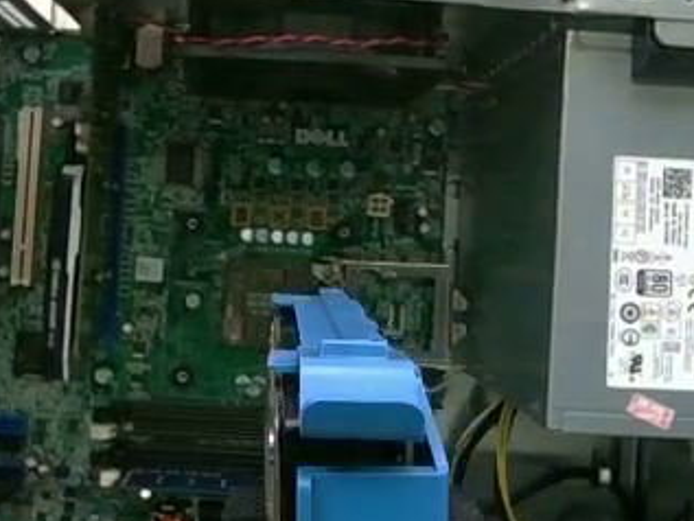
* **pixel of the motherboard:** <228, 226>
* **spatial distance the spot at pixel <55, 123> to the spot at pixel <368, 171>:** 153 mm.
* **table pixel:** Not found.
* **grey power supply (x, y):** <664, 250>
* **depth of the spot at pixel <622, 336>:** 300 mm.
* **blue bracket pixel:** <357, 489>
